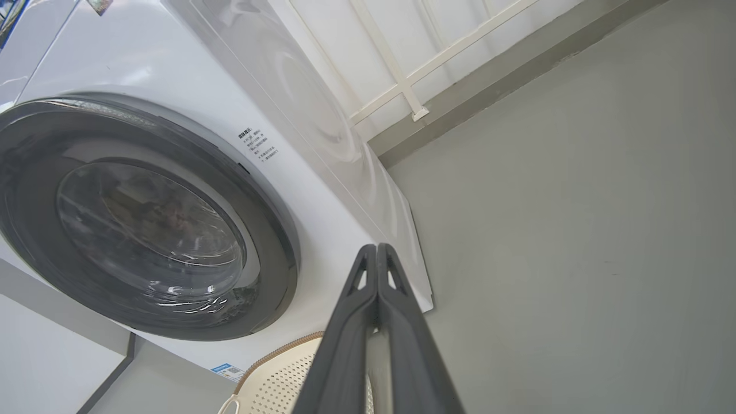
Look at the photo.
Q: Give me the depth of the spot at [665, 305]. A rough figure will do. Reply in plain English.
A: About 353 millimetres from the camera.
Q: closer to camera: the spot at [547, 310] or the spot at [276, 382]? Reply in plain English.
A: The spot at [547, 310] is closer.
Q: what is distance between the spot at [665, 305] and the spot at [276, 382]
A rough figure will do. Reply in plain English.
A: I'd say 685 millimetres.
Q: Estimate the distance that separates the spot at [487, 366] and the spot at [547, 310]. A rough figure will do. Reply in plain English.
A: They're about 130 millimetres apart.
